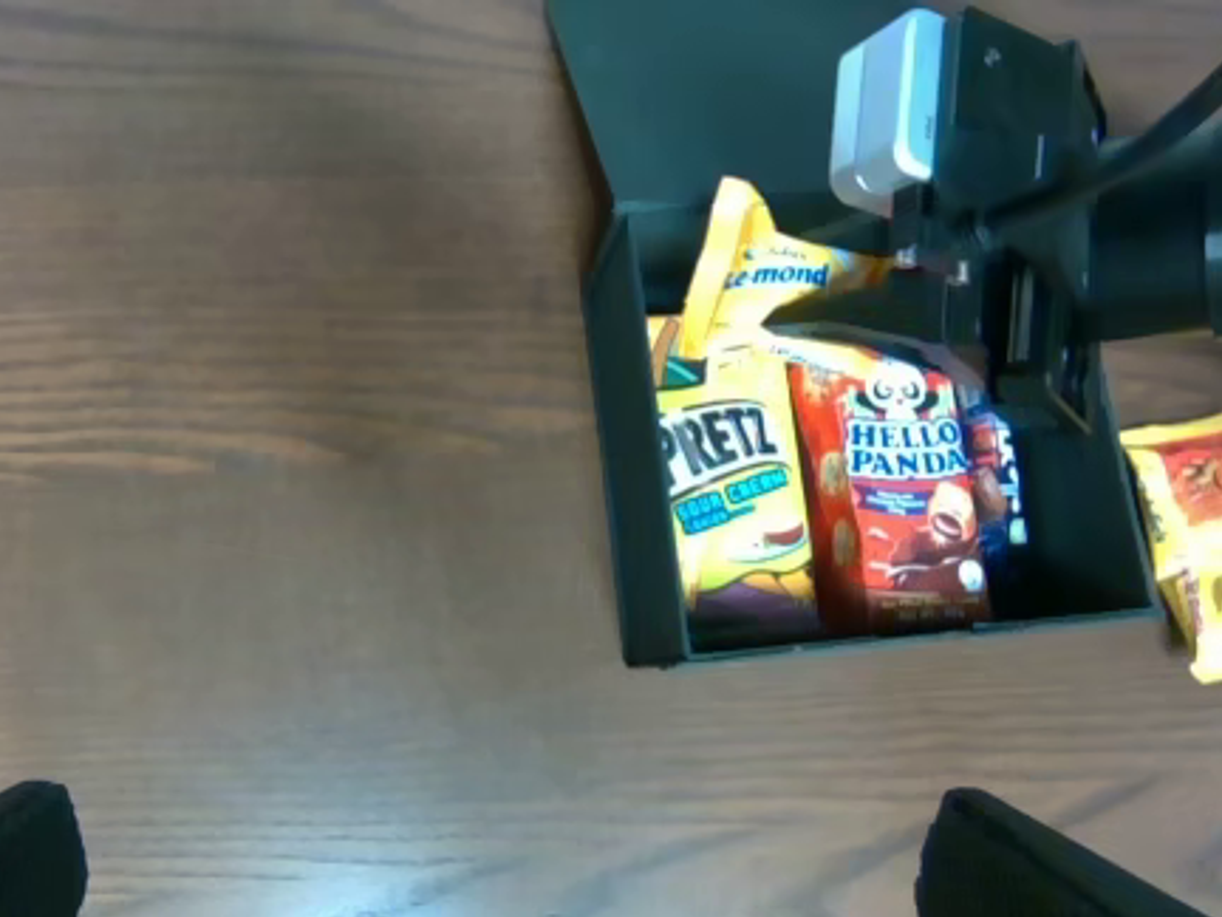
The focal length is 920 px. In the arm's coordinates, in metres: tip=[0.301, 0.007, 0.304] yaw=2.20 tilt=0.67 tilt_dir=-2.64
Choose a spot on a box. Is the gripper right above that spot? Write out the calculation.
Box: at (702, 75)
Going straight down, the gripper lands at: (419, 736)
Gap right in the image ≈ 0.125 m
Gap up in the image ≈ 0.304 m
Image right, in the arm's axes = (cos(yaw), sin(yaw)) = (cos(2.20), sin(2.20)) = (-0.589, 0.808)
Image up, in the arm's axes = (-sin(yaw), cos(yaw)) = (-0.808, -0.589)
Move = gap right * image right + gap up * image up = 0.125 * (-0.589, 0.808) + 0.304 * (-0.808, -0.589) = (-0.319, -0.078) m
Goal = tip + move = (0.301, 0.007) + (-0.319, -0.078) = (-0.018, -0.071) m
Distance to move = sqrt((-0.319)^2 + (-0.078)^2) = 0.328 m
Lined up (within 0.02 m)? 0.328 >= 0.02, so no
